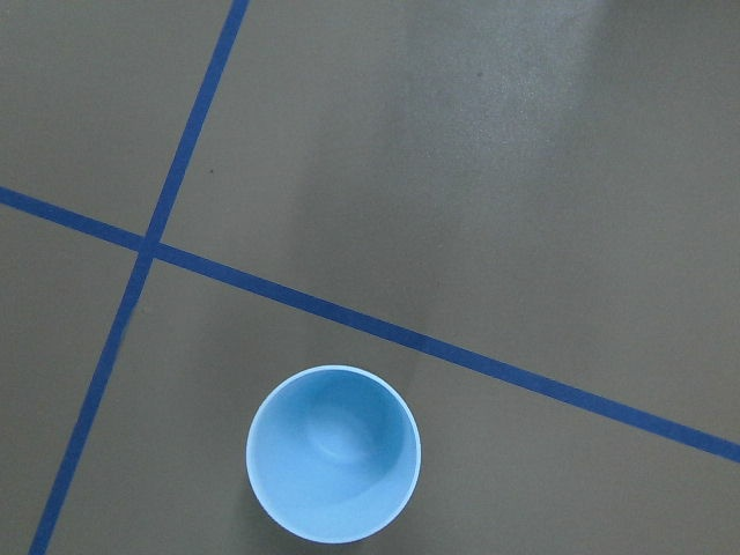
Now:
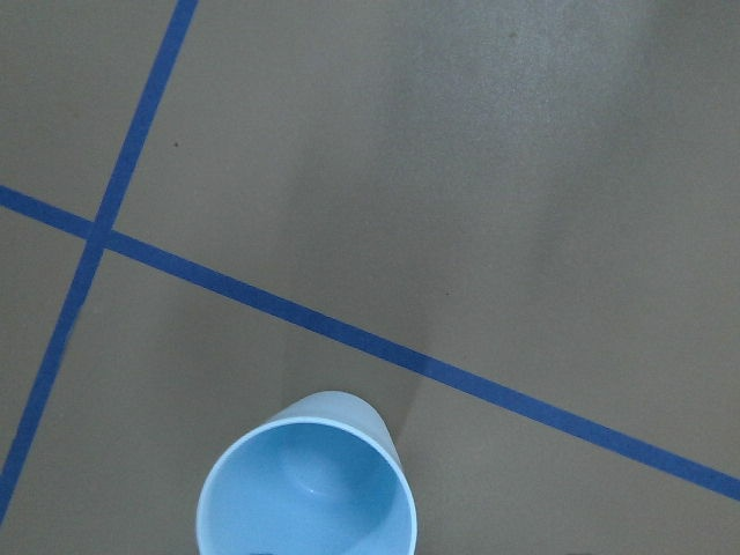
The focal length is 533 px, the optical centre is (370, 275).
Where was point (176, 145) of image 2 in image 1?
[211, 171]
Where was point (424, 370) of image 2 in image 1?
[422, 348]
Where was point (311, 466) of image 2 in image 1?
[331, 434]
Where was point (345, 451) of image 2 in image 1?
[359, 419]
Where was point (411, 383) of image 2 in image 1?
[412, 359]
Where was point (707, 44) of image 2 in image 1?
[634, 75]
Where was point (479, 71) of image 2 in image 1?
[454, 103]
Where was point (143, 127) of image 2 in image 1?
[185, 158]
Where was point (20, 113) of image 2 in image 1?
[83, 151]
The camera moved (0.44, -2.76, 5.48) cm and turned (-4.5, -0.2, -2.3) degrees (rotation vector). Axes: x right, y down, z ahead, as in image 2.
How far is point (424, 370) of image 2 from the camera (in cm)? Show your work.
Match in image 1: (422, 348)
Lens distortion: small
Without the rotation = (422, 348) rotated by (4.5, 0.2, 2.3) degrees = (421, 308)
Shift in y = 308 - 370 = -62 px
Pixels from centre = 308 - 275 = 33 px
Depth = (focal length * move down - pixels from centre * move ahead) / shift = (533 * (-2.76) - 33 * 5.48) / (-62) = (-1471.08 - 180.84) / (-62) = -1651.92 / (-62) = 26.6 cm
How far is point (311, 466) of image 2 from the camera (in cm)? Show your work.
Match in image 1: (331, 434)
Lens distortion: small
Without the rotation = (331, 434) rotated by (4.5, 0.2, 2.3) degrees = (328, 388)
Shift in y = 388 - 466 = -78 px
Pixels from centre = 388 - 275 = 113 px
Depth = (focal length * move down - pixels from centre * move ahead) / shift = (533 * (-2.76) - 113 * 5.48) / (-78) = (-1471.08 - 619.24) / (-78) = -2090.32 / (-78) = 26.8 cm
